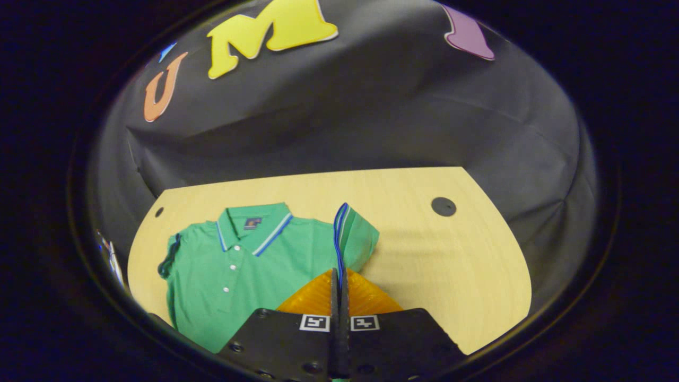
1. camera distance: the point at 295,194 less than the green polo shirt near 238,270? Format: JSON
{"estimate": false}
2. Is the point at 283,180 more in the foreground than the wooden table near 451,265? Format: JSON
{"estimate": false}
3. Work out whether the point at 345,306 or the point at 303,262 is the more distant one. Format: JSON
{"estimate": "point at 303,262"}
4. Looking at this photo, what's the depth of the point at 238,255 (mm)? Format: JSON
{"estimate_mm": 232}
